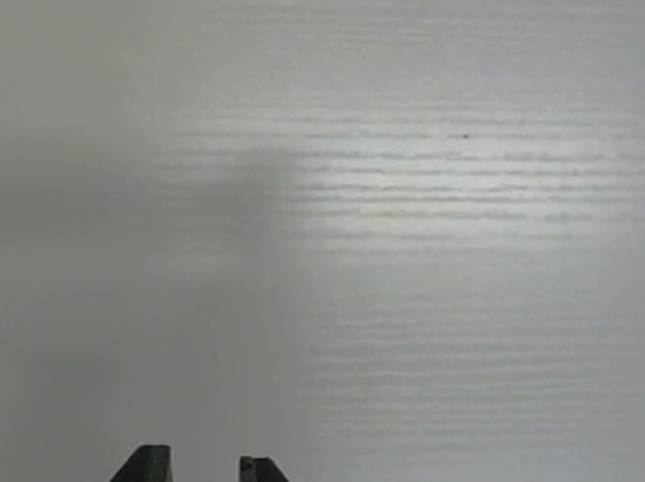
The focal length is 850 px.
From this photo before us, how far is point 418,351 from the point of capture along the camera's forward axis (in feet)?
0.934

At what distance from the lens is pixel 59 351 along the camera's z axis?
275 millimetres

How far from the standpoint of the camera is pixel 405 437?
11.24 inches

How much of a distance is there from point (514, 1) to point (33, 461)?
21.6 cm

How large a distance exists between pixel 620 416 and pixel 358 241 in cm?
10.5

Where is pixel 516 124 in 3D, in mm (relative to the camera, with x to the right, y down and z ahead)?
(60, -36, 285)

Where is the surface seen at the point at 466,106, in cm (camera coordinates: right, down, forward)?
(4.4, -4.1, 28.3)

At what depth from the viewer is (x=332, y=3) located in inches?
10.97

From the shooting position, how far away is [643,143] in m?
0.288

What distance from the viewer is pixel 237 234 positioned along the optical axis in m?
0.279

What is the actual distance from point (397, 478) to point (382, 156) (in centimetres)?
10.7

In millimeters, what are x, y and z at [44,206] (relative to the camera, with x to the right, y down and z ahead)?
(-91, -12, 273)

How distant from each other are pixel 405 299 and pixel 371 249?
0.020m

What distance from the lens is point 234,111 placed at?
0.910ft

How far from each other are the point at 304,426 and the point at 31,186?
0.120 meters

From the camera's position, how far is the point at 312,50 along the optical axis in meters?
0.279

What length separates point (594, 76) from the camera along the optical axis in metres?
0.286

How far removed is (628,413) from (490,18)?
0.136 meters
